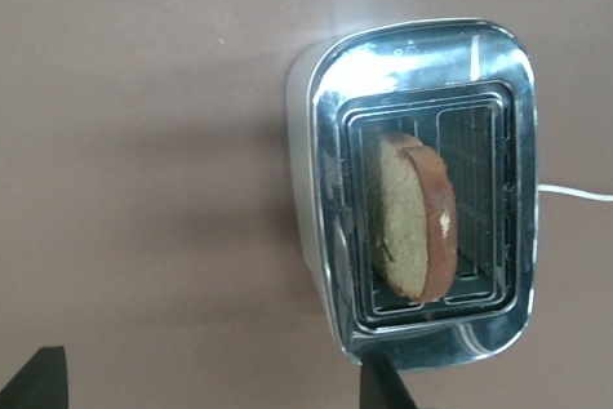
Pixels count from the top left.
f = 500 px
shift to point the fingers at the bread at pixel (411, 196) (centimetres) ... right by 11.0, up by 3.3
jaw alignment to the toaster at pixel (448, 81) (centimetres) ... right by 14.0, up by 10.4
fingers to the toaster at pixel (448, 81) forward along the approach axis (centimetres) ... 17.1
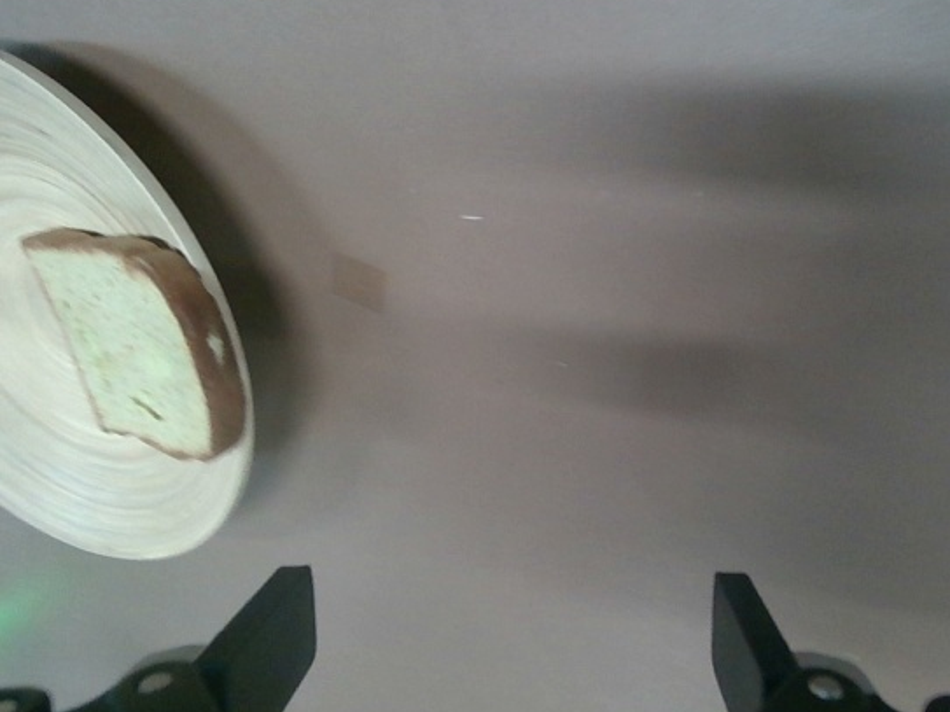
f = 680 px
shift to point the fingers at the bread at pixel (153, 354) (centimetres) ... left by 17.6, up by 3.6
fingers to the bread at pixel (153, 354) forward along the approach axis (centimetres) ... 15.1
